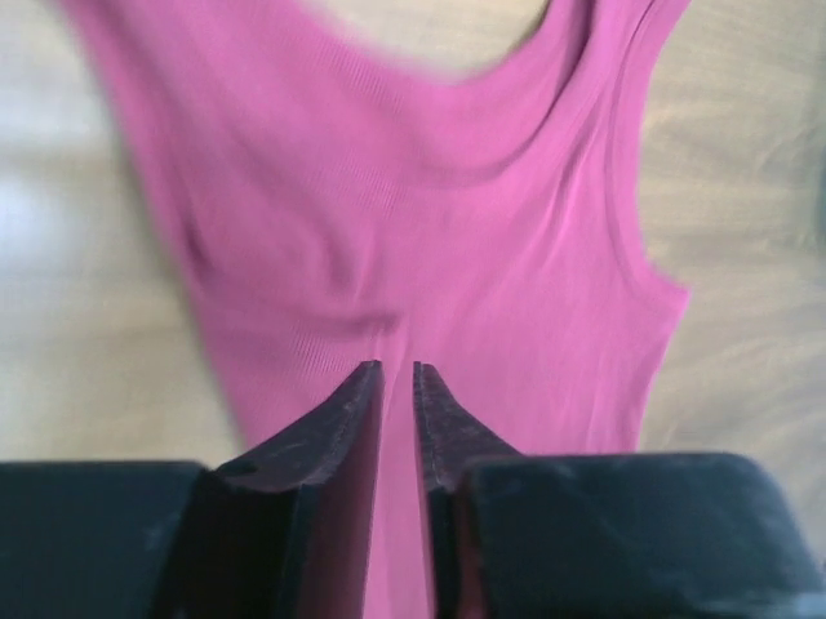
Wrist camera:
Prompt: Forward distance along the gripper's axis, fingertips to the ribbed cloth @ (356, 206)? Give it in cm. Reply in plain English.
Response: 8.9 centimetres in the pointing direction.

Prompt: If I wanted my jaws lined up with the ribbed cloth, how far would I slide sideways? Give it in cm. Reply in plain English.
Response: From here, 1.9 centimetres left.

